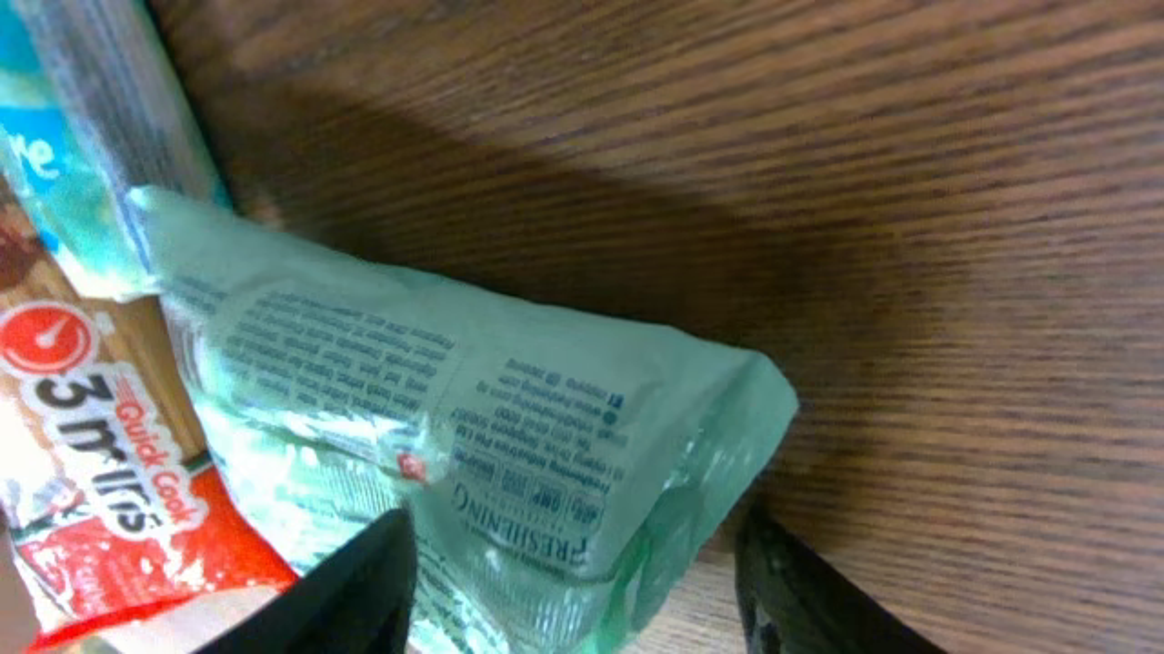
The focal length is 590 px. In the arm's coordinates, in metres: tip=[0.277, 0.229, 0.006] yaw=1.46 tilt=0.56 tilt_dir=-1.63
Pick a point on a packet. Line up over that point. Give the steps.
Packet: at (568, 429)
Where the gripper would land: (575, 541)
Gap right in the picture ~ 0.004 m
Gap up in the picture ~ 0.029 m
Picture right, in the arm's axes = (cos(yaw), sin(yaw)) = (cos(1.46), sin(1.46)) = (0.111, 0.994)
Picture up, in the arm's axes = (-sin(yaw), cos(yaw)) = (-0.994, 0.111)
Move = gap right * picture right + gap up * picture up = 0.004 * (0.111, 0.994) + 0.029 * (-0.994, 0.111) = (-0.028, 0.007) m
New position = tip + move = (0.277, 0.229) + (-0.028, 0.007) = (0.249, 0.236) m
Length of the move = sqrt((-0.028)**2 + 0.007**2) = 0.029 m
Already lined up (within 0.02 m)? 0.029 >= 0.02, so no
